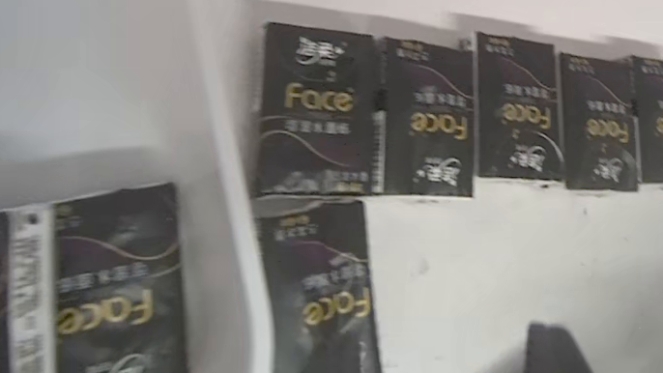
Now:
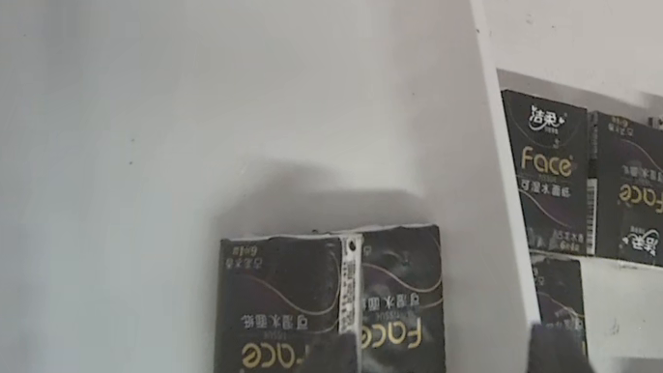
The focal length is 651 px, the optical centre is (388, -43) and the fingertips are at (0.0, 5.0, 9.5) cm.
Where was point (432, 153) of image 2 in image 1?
[163, 103]
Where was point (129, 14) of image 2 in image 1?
out of view
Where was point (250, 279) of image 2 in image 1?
out of view
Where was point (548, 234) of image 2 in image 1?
[321, 177]
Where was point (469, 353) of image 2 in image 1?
[213, 320]
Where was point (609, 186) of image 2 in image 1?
[399, 116]
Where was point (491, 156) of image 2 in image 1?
[204, 104]
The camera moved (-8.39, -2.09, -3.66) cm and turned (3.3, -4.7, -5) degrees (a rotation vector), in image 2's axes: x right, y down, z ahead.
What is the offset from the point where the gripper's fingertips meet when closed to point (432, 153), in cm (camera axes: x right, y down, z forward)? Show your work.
Same point in image 1: (163, 103)
Lens distortion: small
Corrected for the turn = (163, 103) rotated by (-3.3, 4.7, 5) degrees = (205, 121)
Parallax in x = 205 - 432 = -227 px
Pixels from centre = 205 - 388 = -183 px
Depth = (focal length * move right - pixels from centre * move ahead) / parallax = (651 * (-8.39) - (-183) * (-3.66)) / (-227) = (-5461.89 - 669.78) / (-227) = -6131.67 / (-227) = 27.0 cm
Right of the camera ~ 1.8 cm
Down from the camera ~ 7.6 cm
Offset = (right, down, depth) - fingertips = (1.8, 7.6, 27.0) - (0.0, 5.0, 9.5) = (1.8, 2.6, 17.5) cm
If I closed now, would that point be between the fingertips? no
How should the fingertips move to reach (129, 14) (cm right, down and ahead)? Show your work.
Same point in image 1: out of view, so can't triangulate
Depth by eye ~ 25.6 cm
Right of the camera = (x - centre x) * depth / focal length = (129 - 388) * 25.6 / 651 = -10.2 cm
Down from the camera = (y - centre y) * depth / focal length = (14 - (-43)) * 25.6 / 651 = 2.2 cm
Offset = (right, down, depth) - fingertips = (-10.2, 2.2, 25.6) - (0.0, 5.0, 9.5) = (-10.2, -2.8, 16.1) cm
If I closed now, would that point be between the fingertips? no
